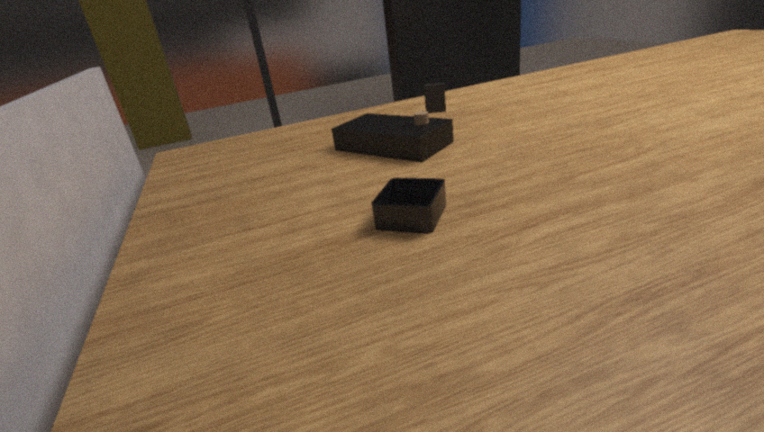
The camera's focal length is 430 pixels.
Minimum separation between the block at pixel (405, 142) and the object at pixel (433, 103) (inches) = 6.5 inches
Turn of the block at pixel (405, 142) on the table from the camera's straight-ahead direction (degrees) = 49 deg
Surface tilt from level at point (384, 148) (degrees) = 90 deg
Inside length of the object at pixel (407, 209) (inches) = 3.1 inches
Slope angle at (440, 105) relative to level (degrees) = 89 deg
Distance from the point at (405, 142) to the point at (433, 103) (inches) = 12.2 inches
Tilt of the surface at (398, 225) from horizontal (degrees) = 90 deg
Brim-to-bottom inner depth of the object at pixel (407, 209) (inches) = 1.3 inches
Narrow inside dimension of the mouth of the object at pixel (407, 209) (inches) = 2.8 inches
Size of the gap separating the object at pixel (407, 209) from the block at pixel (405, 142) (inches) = 5.8 inches
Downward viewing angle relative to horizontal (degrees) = 27 deg
